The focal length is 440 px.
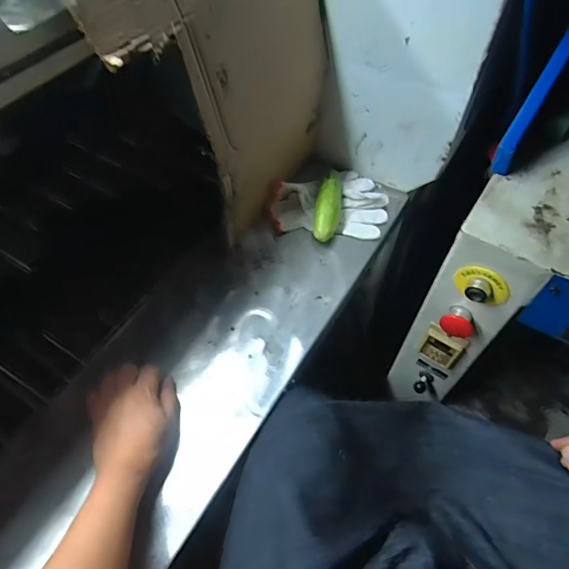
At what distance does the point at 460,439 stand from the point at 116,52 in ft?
1.780

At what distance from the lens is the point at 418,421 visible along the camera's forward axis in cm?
55.3

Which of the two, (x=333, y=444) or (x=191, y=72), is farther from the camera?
(x=333, y=444)

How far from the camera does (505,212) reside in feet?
1.566

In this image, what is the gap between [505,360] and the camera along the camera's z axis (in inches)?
30.58

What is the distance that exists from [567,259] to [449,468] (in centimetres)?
27.6

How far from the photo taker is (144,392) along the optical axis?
49.2 cm

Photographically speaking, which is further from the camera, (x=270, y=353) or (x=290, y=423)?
(x=270, y=353)

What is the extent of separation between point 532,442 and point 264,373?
1.036ft

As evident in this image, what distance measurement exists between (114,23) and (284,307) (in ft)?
1.230

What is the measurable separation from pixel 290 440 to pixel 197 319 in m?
0.207

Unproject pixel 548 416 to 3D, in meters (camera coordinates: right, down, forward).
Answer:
(0.447, 0.223, 0.745)

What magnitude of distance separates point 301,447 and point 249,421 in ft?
0.261

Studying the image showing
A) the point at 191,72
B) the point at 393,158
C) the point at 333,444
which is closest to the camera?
the point at 191,72

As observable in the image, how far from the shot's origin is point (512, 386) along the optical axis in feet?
2.534

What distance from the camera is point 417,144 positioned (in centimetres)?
66.3

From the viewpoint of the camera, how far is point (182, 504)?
47.7 cm

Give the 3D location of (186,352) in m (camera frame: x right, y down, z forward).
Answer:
(-0.125, 0.087, 0.565)

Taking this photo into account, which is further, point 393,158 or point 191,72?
point 393,158

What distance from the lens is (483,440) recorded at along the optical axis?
20.27 inches

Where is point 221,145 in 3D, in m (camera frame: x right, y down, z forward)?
(-0.072, -0.159, 0.506)

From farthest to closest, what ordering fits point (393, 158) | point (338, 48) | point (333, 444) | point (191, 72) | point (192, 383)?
point (393, 158)
point (338, 48)
point (192, 383)
point (333, 444)
point (191, 72)

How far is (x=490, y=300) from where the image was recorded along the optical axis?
50.2cm
